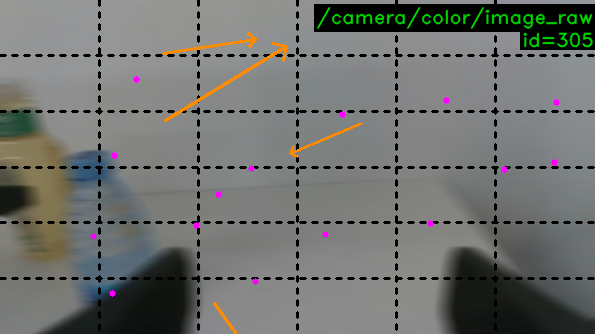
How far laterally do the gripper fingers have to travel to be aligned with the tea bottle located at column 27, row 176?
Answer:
left by 30 centimeters
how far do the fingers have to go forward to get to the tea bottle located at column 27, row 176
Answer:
32 centimeters
